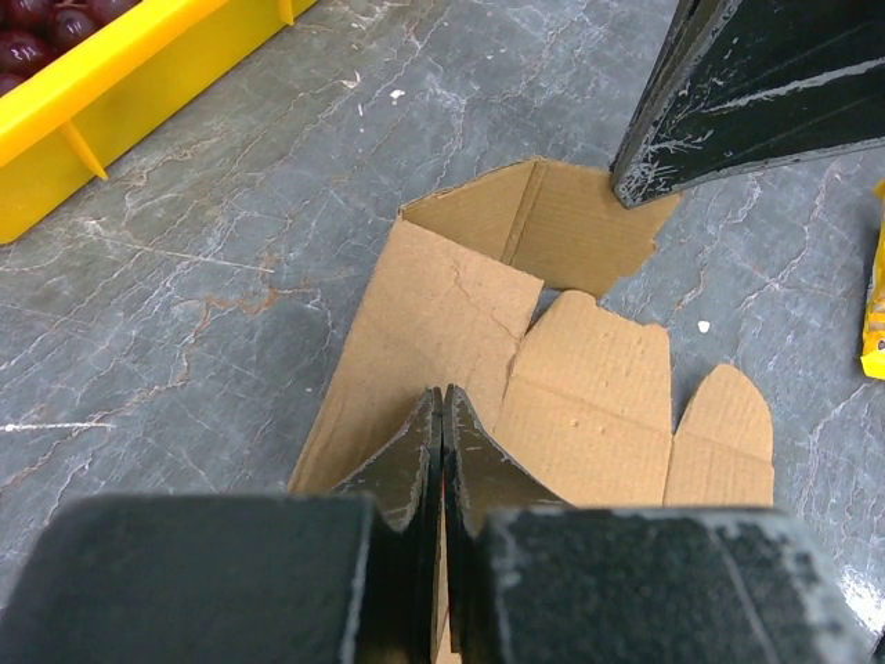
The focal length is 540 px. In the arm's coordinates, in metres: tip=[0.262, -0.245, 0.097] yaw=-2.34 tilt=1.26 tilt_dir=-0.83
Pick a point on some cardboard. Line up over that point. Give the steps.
Cardboard: pixel (570, 390)
Spot straight below the gripper: (411, 456)
Error right in the picture ≈ 0.070 m
Error up in the picture ≈ 0.029 m
Picture right, in the arm's axes = (cos(yaw), sin(yaw)) = (cos(-2.34), sin(-2.34)) = (-0.696, -0.718)
Picture up, in the arm's axes = (-sin(yaw), cos(yaw)) = (0.718, -0.696)
Move = error right × picture right + error up × picture up = 0.070 × (-0.696, -0.718) + 0.029 × (0.718, -0.696) = (-0.028, -0.070) m
Target = tip + move = (0.262, -0.245) + (-0.028, -0.070) = (0.234, -0.315) m
Length of the move = √((-0.028)² + (-0.070)²) = 0.075 m
Lined up before moving (within 0.02 m)? 0.075 ≥ 0.02, so no
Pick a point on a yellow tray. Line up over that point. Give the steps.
Yellow tray: pixel (112, 90)
Spot straight below the gripper: (411, 456)
Error right in the picture ≈ -0.125 m
Error up in the picture ≈ 0.131 m
Picture right, in the arm's axes = (cos(yaw), sin(yaw)) = (cos(-2.34), sin(-2.34)) = (-0.696, -0.718)
Picture up, in the arm's axes = (-sin(yaw), cos(yaw)) = (0.718, -0.696)
Move = error right × picture right + error up × picture up = -0.125 × (-0.696, -0.718) + 0.131 × (0.718, -0.696) = (0.181, -0.001) m
Target = tip + move = (0.262, -0.245) + (0.181, -0.001) = (0.443, -0.246) m
Length of the move = √(0.181² + (-0.001)²) = 0.181 m
Lined up before moving (within 0.02 m)? 0.181 ≥ 0.02, so no
